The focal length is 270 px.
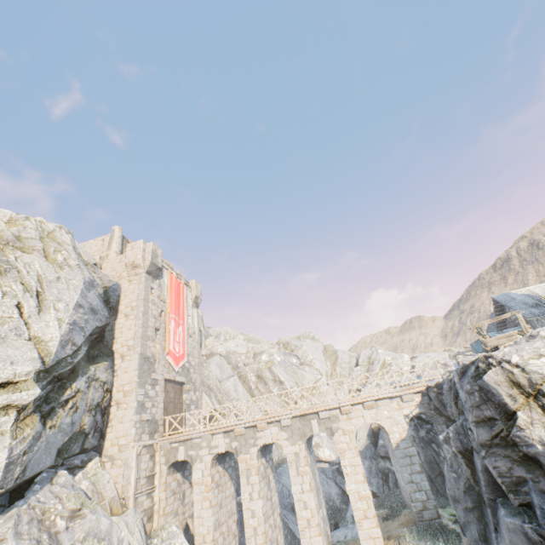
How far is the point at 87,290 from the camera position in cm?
1603

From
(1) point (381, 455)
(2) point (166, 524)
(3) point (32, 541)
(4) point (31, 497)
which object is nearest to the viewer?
(3) point (32, 541)

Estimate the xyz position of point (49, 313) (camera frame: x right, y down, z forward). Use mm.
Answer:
(-10611, 1968, 12984)

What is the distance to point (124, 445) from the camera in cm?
1612

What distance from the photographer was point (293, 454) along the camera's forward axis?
16016 millimetres

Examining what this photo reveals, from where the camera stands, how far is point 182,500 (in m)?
18.1

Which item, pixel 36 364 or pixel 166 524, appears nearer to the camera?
pixel 36 364

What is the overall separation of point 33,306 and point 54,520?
8606 millimetres

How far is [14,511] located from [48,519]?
131 cm

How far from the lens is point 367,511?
14117 mm

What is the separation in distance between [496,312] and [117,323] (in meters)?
32.9

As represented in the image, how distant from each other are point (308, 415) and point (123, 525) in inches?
414

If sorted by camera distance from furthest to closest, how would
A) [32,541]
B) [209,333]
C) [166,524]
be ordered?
1. [209,333]
2. [166,524]
3. [32,541]

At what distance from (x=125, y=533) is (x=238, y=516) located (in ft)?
28.2

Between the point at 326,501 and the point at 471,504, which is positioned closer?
the point at 471,504

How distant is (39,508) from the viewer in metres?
10.3

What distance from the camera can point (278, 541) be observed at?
1623 cm

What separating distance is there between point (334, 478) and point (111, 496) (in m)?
19.8

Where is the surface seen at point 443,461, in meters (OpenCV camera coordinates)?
(10.49, 11.64, 16.73)

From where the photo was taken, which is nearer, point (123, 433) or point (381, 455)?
point (123, 433)

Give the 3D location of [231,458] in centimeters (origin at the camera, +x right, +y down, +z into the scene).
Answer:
(-300, 1353, 1981)

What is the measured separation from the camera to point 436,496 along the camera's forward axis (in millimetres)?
18344

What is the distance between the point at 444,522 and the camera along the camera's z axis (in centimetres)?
1389
